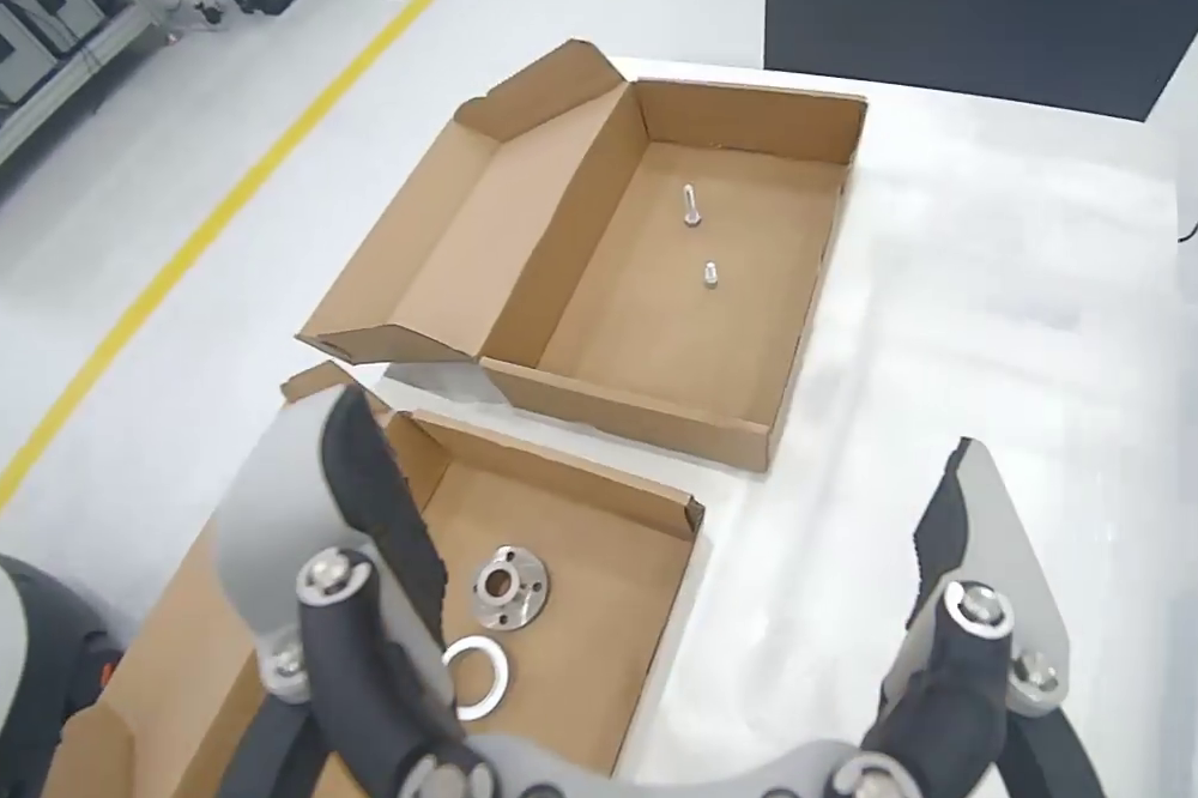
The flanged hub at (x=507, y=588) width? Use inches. approximately 2.2 in
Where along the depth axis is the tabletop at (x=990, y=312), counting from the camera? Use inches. approximately 17.2 in
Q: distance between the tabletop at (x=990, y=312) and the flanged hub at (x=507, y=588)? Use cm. approximately 41.2 cm
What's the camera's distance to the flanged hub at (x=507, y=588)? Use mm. approximately 386 mm
